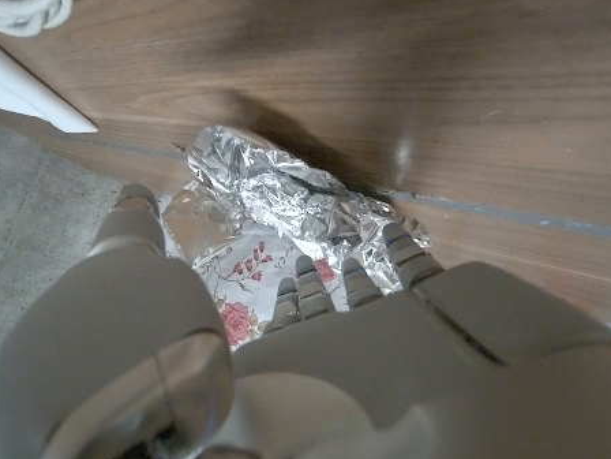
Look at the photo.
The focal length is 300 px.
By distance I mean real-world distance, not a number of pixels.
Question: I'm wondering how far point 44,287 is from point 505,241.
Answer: 40.7 in.

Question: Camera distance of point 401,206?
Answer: 11.0 in.

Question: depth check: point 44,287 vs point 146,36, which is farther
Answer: Point 44,287.

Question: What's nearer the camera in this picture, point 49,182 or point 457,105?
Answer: Point 457,105.

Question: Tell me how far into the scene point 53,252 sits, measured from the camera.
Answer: 30.6 in.

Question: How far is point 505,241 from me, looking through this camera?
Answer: 10.8 in.

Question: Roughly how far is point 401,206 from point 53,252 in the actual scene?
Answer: 37.0 in.

